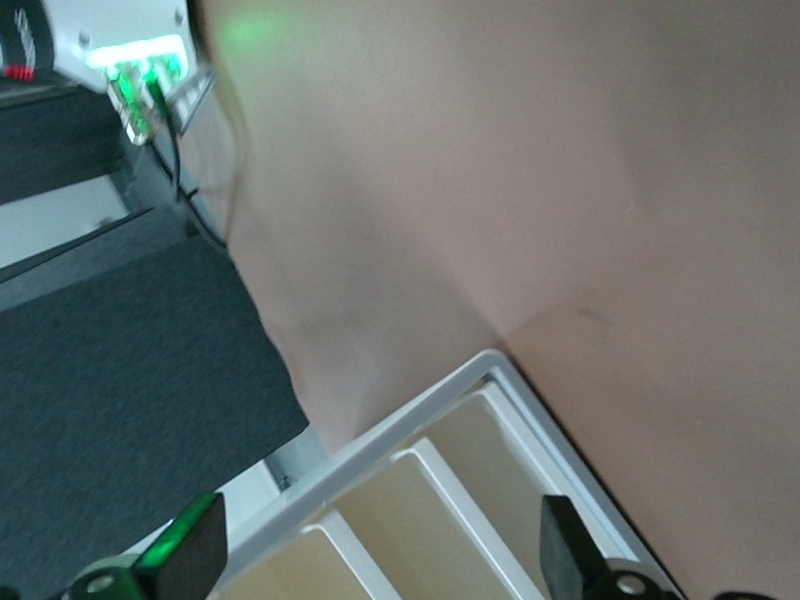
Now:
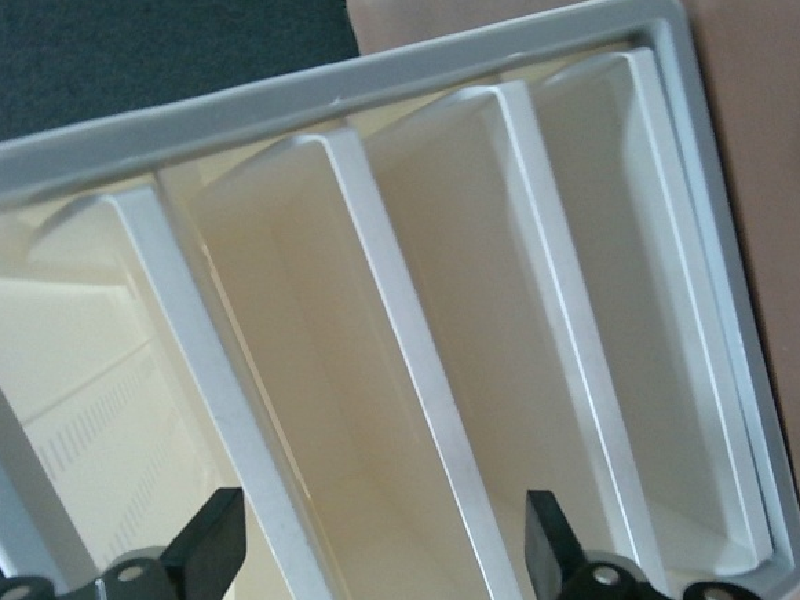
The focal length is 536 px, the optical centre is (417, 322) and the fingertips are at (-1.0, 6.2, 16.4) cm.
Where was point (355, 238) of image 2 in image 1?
[358, 584]
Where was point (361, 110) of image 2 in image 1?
[337, 498]
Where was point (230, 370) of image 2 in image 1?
out of view
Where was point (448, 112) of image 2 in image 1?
[387, 470]
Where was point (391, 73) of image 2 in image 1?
[350, 472]
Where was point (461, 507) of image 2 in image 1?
out of view
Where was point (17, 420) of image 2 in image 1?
out of view
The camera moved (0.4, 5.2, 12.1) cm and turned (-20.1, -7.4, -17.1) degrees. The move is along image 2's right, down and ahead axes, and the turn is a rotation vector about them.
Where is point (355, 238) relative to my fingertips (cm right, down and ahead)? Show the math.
Match in image 1: (358, 584)
Lens distortion: small
Corrected for the turn = (358, 584) rotated by (20.1, 7.4, 17.1) degrees = (389, 363)
Parallax in y = 363 − 238 = 125 px
Pixels from centre = 363 − 322 = 41 px
Depth = (focal length × move down − pixels from centre × move ahead) / parallax = (536 × 5.2 − 41 × 12.1) / 125 = (2787.2 − 496.1) / 125 = 2291.1 / 125 = 18.3 cm
Right of the camera = (x − centre x) × depth / focal length = (355 − 417) × 18.3 / 536 = -2.1 cm
Down from the camera = (y − centre y) × depth / focal length = (238 − 322) × 18.3 / 536 = -2.9 cm
From the fingertips = (right, down, depth) − fingertips = (-2.1, -2.9, 18.3) − (-1.0, 6.2, 16.4) = (-1.1, -9.1, 1.9) cm
Between the fingers? no
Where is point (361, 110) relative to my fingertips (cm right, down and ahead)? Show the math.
Match in image 1: (337, 498)
Lens distortion: small
Corrected for the turn = (337, 498) rotated by (20.1, 7.4, 17.1) degrees = (390, 286)
Parallax in y = 286 − 110 = 176 px
Pixels from centre = 286 − 322 = -36 px
Depth = (focal length × move down − pixels from centre × move ahead) / parallax = (536 × 5.2 − (-36) × 12.1) / 176 = (2787.2 − (-435.6)) / 176 = 3222.8 / 176 = 18.3 cm
Right of the camera = (x − centre x) × depth / focal length = (361 − 417) × 18.3 / 536 = -1.9 cm
Down from the camera = (y − centre y) × depth / focal length = (110 − 322) × 18.3 / 536 = -7.2 cm
From the fingertips = (right, down, depth) − fingertips = (-1.9, -7.2, 18.3) − (-1.0, 6.2, 16.4) = (-0.9, -13.4, 1.9) cm
Between the fingers? no
